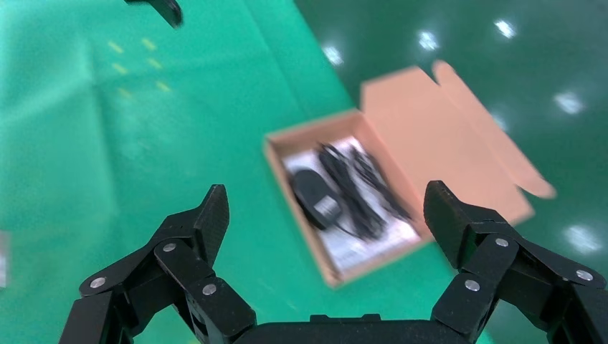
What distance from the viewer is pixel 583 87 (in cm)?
67.7

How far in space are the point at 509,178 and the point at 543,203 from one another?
0.236ft

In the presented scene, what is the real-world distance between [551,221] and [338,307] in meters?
0.391

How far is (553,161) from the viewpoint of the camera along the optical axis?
57.6 centimetres

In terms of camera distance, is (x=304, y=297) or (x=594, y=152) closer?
(x=304, y=297)

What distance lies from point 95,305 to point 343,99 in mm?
603

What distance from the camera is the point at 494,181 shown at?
0.528 m

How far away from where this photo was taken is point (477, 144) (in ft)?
1.832

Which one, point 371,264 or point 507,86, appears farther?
point 507,86

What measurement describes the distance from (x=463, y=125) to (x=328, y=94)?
0.263 metres

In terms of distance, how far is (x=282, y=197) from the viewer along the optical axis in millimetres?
507

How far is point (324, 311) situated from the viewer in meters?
0.435

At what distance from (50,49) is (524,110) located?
92.8 centimetres

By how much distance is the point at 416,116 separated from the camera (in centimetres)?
56.4

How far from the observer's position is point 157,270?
0.098 m

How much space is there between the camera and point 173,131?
20.82 inches

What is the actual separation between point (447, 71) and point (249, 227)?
20.33 inches

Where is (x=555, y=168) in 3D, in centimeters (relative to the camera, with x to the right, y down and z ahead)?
(45.8, -1.4, 56.9)

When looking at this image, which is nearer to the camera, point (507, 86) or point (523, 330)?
point (523, 330)

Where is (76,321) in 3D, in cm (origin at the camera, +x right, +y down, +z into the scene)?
(-5.4, 3.5, 7.3)

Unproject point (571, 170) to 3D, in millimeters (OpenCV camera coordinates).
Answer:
(491, -8, 574)
